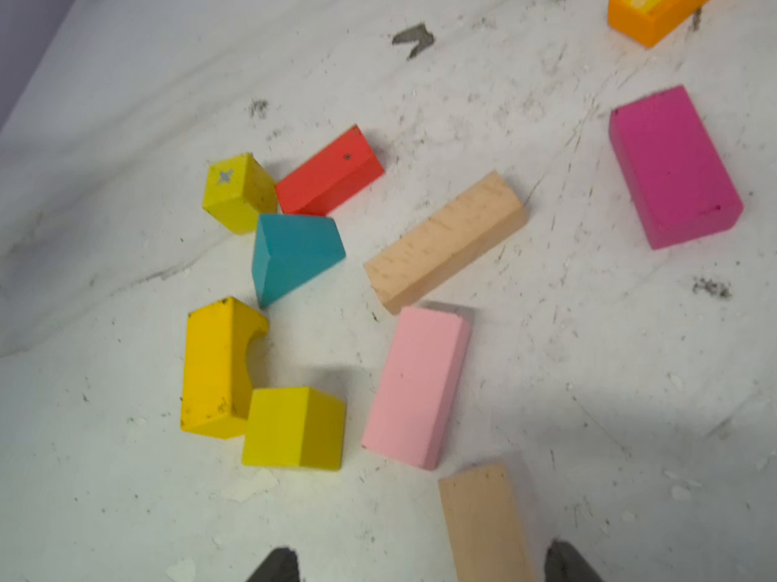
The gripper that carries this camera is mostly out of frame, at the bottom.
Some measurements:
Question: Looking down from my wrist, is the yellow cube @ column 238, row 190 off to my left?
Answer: yep

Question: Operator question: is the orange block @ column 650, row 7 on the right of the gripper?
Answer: yep

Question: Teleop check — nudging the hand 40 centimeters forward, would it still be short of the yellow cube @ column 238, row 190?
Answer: nope

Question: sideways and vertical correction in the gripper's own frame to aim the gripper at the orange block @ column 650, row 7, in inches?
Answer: right 4.4 inches, up 5.0 inches

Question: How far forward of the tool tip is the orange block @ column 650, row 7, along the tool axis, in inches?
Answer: about 6.7 inches

